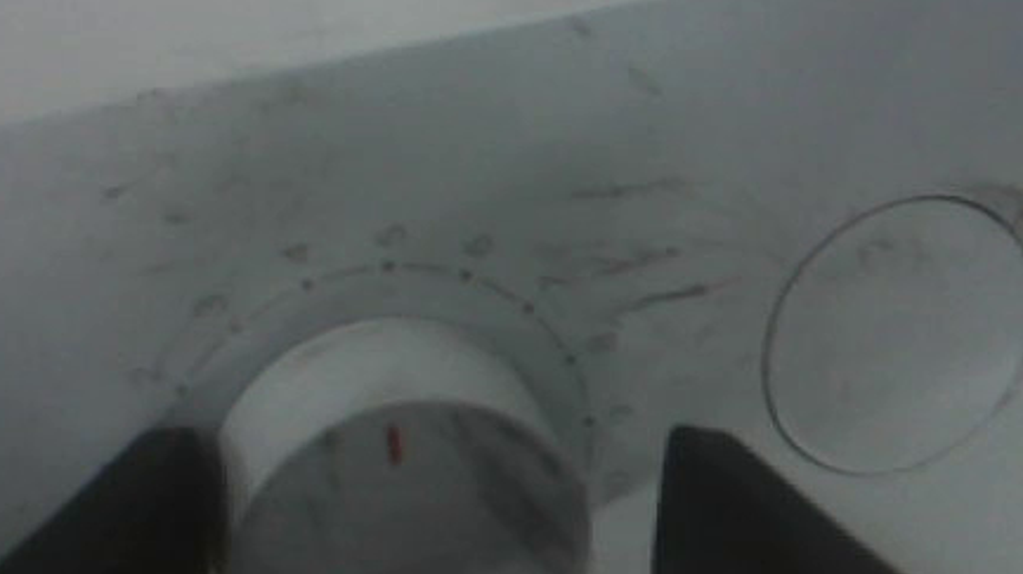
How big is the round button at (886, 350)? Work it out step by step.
Physical size ≈ 3.5 cm
Edges: (793, 444), (1007, 230)
Size in the image = √((1007 − 793)² + (444 − 230)²) = 303 px
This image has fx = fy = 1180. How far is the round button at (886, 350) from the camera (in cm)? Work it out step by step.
Depth = focal length × physical size ÷ size in the image = 1180 × 3.5 ÷ 303 = 13.6 cm
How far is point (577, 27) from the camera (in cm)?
11.9
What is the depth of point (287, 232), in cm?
11.8
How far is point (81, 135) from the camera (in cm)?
11.1
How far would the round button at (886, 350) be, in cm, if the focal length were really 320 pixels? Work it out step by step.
Depth = focal length × physical size ÷ size in the image = 320 × 3.5 ÷ 303 = 3.7 cm
